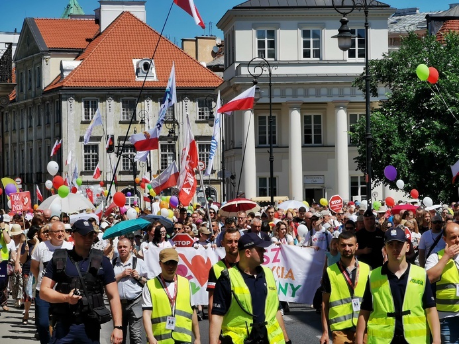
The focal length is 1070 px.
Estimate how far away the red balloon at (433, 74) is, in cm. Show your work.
Endpoints: (434, 67), (432, 84)
Physical span ≈ 34.7 cm
Apparent span = √((434 − 432)² + (84 − 67)²) = 17 px
Distance = focal length × physical span ÷ apparent span = 1070 × 34.7 ÷ 17 = 2184.1 cm
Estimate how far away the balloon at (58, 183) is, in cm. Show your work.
Endpoints: (57, 175), (57, 189)
Physical span ≈ 37.2 cm
Apparent span = 189 − 175 = 14 px
Distance = focal length × physical span ÷ apparent span = 1070 × 37.2 ÷ 14 = 2843.1 cm
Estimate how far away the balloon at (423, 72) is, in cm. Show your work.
Endpoints: (422, 63), (422, 81)
Physical span ≈ 36.0 cm
Apparent span = 81 − 63 = 18 px
Distance = focal length × physical span ÷ apparent span = 1070 × 36.0 ÷ 18 = 2140.0 cm
